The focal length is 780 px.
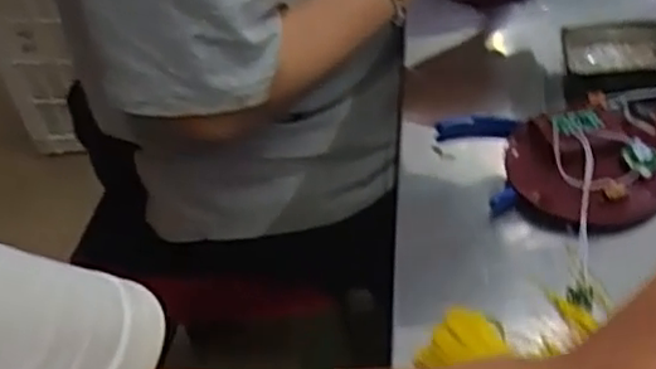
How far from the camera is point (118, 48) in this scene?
63.8 centimetres

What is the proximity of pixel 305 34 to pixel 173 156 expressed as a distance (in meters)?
0.212

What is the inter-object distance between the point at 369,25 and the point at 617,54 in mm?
210

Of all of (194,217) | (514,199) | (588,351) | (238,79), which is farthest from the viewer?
(194,217)

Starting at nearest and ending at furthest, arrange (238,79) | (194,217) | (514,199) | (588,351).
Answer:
(588,351) → (514,199) → (238,79) → (194,217)

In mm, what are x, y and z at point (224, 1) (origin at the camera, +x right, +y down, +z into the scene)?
(-71, -131, 597)

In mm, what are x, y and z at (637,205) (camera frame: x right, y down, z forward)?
(211, 14, 508)

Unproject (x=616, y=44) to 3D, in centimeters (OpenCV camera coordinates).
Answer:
(24.8, -12.2, 64.8)

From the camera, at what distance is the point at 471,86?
772mm

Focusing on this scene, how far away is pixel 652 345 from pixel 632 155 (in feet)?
1.005

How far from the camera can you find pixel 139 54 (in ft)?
2.071

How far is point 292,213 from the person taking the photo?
2.637 feet

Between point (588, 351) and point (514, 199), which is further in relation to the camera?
point (514, 199)

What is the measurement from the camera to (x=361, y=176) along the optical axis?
0.800 meters

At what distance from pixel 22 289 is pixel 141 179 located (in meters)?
0.569

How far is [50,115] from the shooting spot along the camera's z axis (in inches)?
88.89

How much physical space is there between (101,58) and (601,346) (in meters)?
0.495

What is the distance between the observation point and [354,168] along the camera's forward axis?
0.794 metres

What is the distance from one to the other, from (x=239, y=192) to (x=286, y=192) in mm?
52

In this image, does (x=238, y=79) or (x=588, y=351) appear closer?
(x=588, y=351)

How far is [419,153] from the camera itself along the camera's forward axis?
80.0 cm

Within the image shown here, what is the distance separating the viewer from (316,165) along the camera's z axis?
78.1 centimetres
